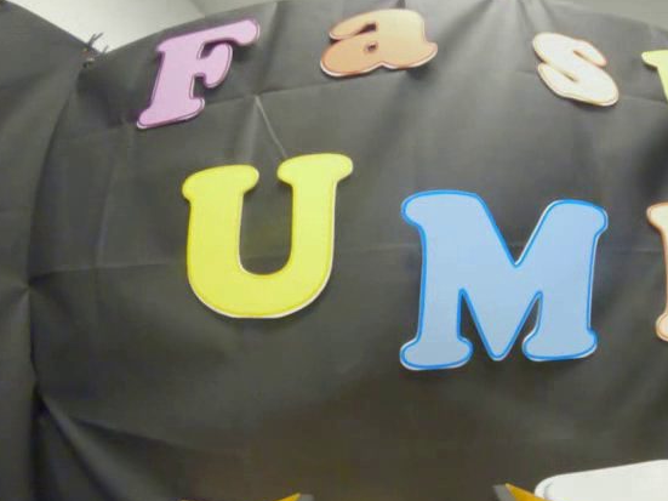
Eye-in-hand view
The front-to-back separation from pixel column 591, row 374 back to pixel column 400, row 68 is 23 centimetres.
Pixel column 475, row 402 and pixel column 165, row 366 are 56 centimetres apart.
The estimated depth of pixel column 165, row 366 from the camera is 65 centimetres.
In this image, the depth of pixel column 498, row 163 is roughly 63 centimetres.
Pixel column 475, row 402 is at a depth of 55 centimetres.
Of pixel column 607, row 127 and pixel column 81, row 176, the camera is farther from pixel column 81, row 176.
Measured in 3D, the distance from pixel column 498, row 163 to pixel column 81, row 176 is 92 centimetres.
